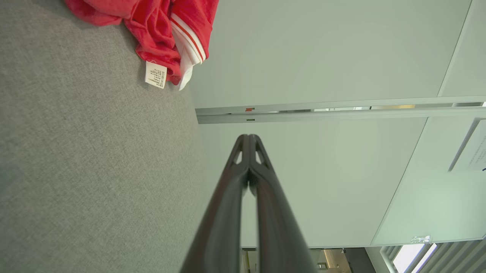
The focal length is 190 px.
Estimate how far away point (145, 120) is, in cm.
23.8
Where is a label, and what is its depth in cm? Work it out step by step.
Pixel: (156, 71)
Edges: (146, 72), (165, 78)
Size in pixels = √((165 - 146)² + (78 - 72)²) = 20 px
Physical size ≈ 2.4 cm
Depth = focal length × physical size / size in pixels = 190 × 2.4 / 20 = 22.8 cm
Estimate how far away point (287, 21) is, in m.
0.608
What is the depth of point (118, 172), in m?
0.188
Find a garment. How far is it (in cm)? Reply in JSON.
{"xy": [145, 14], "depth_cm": 19.4}
